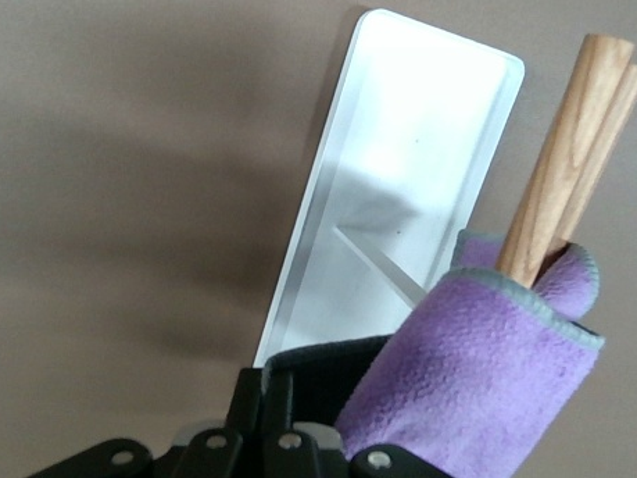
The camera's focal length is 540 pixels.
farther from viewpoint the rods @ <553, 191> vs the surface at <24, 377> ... The surface at <24, 377>.
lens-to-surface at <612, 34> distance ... 12.9 inches.
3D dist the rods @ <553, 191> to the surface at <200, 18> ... 6.9 inches.
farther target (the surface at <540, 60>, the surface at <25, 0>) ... The surface at <540, 60>.
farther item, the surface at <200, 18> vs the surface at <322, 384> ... The surface at <200, 18>.
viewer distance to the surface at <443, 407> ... 7.3 inches.
